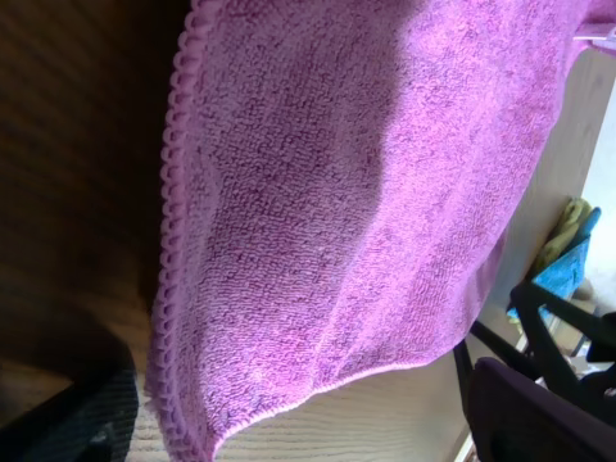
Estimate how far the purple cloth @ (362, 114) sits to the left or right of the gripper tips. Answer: 2.1 cm right
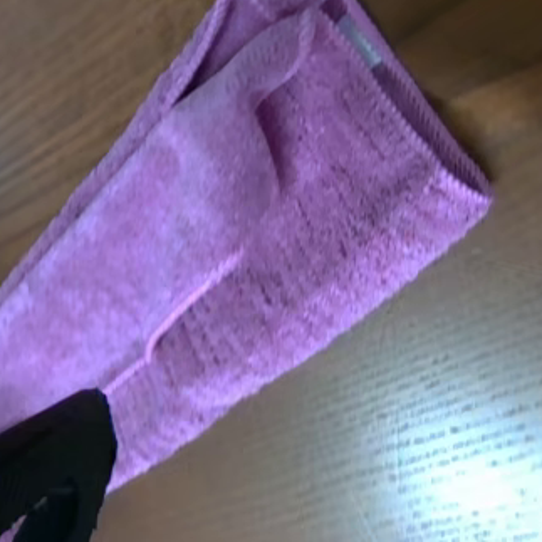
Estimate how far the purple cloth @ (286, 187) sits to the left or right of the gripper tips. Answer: 2.1 cm left
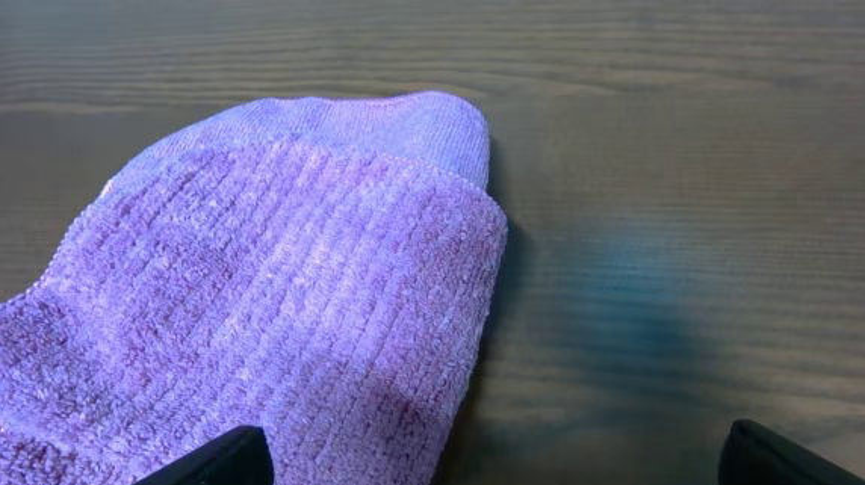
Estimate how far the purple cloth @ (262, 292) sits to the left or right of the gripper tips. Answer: 7.4 cm left
